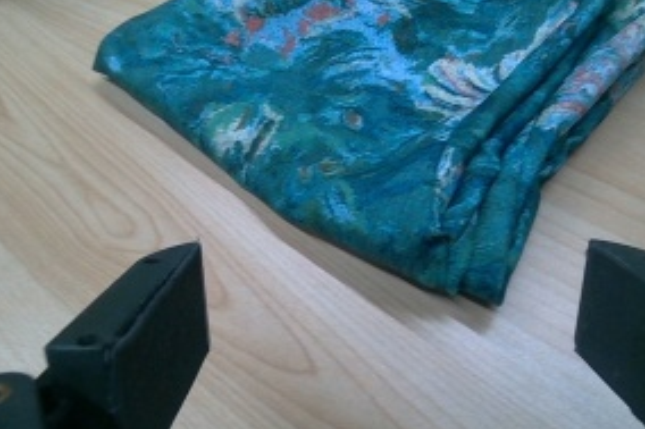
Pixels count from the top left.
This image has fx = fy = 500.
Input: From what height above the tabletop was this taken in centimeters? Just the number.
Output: 15.4
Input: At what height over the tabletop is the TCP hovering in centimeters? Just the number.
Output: 5.8
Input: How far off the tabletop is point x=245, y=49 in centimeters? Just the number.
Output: 1.6
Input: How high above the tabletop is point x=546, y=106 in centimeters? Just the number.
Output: 2.5
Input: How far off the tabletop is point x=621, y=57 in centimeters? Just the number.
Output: 3.2
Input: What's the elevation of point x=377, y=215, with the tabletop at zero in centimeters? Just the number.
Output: 2.5
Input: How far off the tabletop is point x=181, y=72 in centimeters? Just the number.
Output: 1.9
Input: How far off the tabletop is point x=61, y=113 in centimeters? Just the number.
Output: 0.0
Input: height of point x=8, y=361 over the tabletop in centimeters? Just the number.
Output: 0.0
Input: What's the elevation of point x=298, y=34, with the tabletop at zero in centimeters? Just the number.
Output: 1.8
